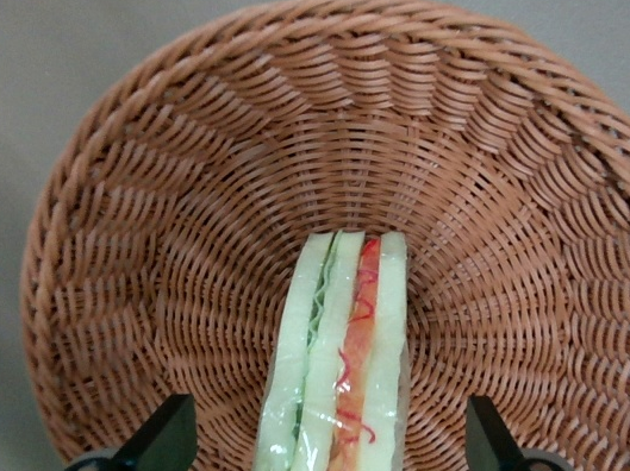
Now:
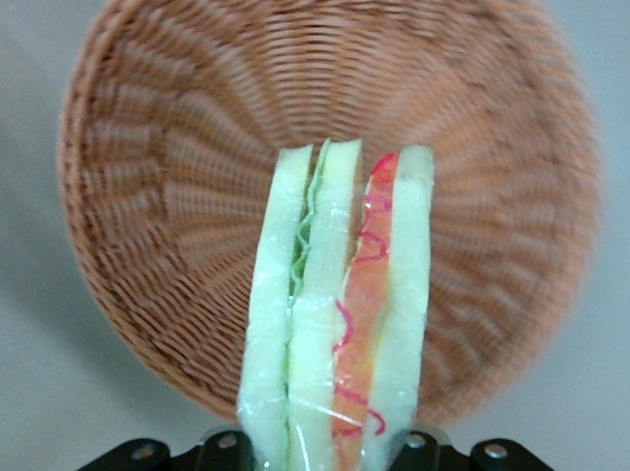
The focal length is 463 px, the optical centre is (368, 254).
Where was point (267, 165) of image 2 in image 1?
[281, 285]
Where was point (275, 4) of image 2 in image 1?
[311, 102]
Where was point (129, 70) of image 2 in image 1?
[124, 172]
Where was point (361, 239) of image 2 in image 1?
moved
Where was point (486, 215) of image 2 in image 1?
[543, 356]
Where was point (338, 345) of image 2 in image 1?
moved
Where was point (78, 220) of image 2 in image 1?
[41, 352]
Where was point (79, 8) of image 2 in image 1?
[67, 86]
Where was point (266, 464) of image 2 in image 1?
moved
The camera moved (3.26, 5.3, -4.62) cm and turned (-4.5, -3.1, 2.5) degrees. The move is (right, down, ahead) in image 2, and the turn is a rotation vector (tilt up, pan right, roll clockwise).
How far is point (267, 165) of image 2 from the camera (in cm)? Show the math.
Match in image 1: (281, 285)
Lens distortion: small
Without the rotation = (281, 285) rotated by (4.5, 3.1, -2.5) degrees = (308, 252)
Parallax in y = 252 - 165 = 87 px
Pixels from centre = 252 - 254 = -2 px
Depth = (focal length · move down - pixels from centre · move ahead) / parallax = (463 · 5.3 - (-2) · (-4.62)) / 87 = (2453.9 - 9.24) / 87 = 2444.66 / 87 = 28.1 cm
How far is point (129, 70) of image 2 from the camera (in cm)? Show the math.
Match in image 1: (124, 172)
Lens distortion: small
Without the rotation = (124, 172) rotated by (4.5, 3.1, -2.5) degrees = (148, 147)
Parallax in y = 147 - 70 = 77 px
Pixels from centre = 147 - 254 = -107 px
Depth = (focal length · move down - pixels from centre · move ahead) / parallax = (463 · 5.3 - (-107) · (-4.62)) / 77 = (2453.9 - 494.34) / 77 = 1959.56 / 77 = 25.4 cm
